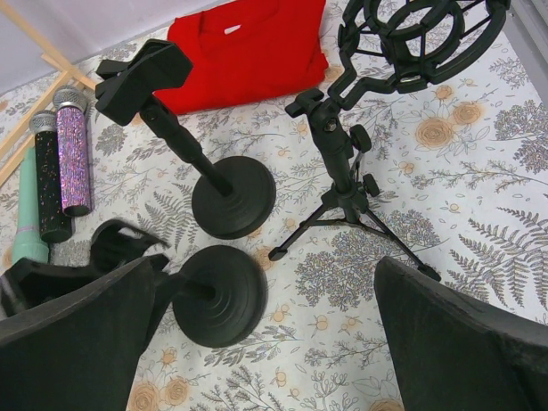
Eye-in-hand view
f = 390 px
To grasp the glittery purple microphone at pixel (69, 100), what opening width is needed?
0.042 meters.
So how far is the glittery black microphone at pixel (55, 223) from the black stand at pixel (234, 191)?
0.265 meters.
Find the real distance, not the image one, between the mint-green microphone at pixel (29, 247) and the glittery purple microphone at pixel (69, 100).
0.248 meters.
